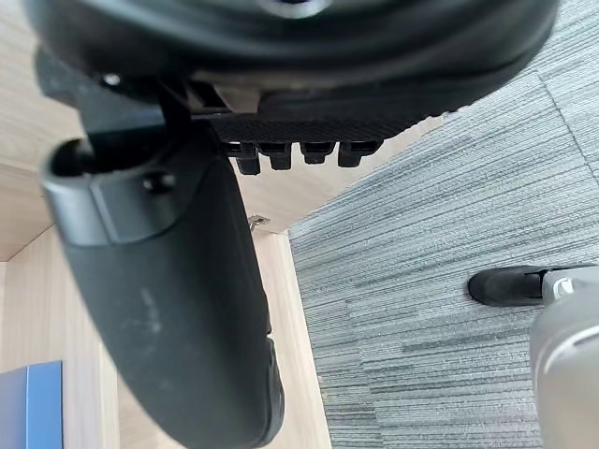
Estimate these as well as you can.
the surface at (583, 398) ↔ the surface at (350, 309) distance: 18.9 inches
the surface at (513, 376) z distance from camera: 18.5 inches
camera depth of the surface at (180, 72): 1.9 inches
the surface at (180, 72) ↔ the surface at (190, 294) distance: 1.7 inches
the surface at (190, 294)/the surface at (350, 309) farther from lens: The surface at (350, 309)
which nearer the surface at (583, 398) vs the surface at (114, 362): The surface at (114, 362)
